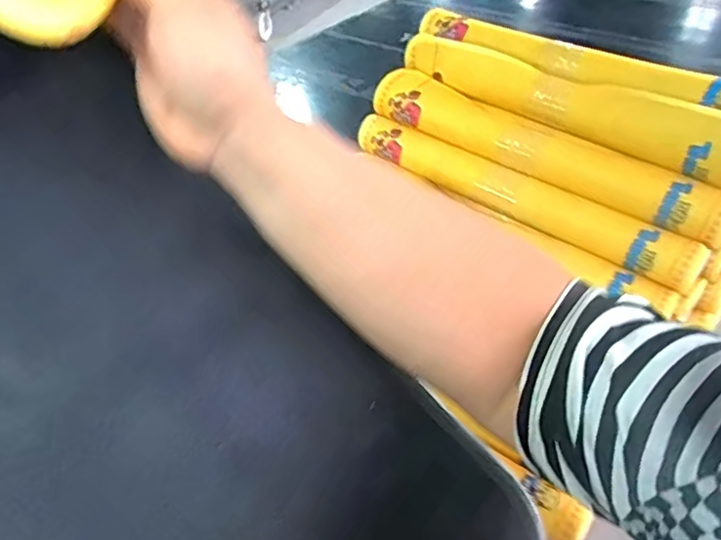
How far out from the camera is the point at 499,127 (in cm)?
77.5

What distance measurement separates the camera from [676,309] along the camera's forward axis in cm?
67.6

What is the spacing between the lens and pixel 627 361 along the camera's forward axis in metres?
0.282

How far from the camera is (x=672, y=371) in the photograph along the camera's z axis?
10.65 inches

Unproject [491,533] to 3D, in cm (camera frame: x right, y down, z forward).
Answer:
(8.6, 17.2, 36.1)

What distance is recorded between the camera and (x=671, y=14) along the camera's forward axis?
6.524ft

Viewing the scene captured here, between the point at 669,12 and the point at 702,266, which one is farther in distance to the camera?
the point at 669,12

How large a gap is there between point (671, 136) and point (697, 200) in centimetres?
8.7

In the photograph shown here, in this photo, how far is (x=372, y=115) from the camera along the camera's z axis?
34.35 inches

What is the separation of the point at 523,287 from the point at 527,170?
1.511 ft

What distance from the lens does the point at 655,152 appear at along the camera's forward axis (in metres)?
0.684

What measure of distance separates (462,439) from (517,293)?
0.117 metres

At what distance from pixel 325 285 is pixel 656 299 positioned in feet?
1.667

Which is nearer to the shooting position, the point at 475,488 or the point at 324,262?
the point at 324,262

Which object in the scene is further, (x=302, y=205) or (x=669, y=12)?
(x=669, y=12)

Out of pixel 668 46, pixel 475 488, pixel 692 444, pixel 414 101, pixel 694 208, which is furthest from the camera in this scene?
pixel 668 46

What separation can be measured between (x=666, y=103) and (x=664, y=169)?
77 millimetres

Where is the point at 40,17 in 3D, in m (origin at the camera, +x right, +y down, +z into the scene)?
(-0.131, -0.103, 0.233)

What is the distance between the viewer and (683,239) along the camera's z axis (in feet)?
2.087

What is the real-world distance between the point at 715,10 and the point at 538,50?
1.587 meters

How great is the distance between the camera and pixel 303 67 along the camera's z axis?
170.5 cm

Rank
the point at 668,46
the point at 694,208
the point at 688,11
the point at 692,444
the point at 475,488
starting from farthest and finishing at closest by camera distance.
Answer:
1. the point at 688,11
2. the point at 668,46
3. the point at 694,208
4. the point at 475,488
5. the point at 692,444

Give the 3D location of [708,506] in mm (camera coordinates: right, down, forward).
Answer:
(151, 102, 237)
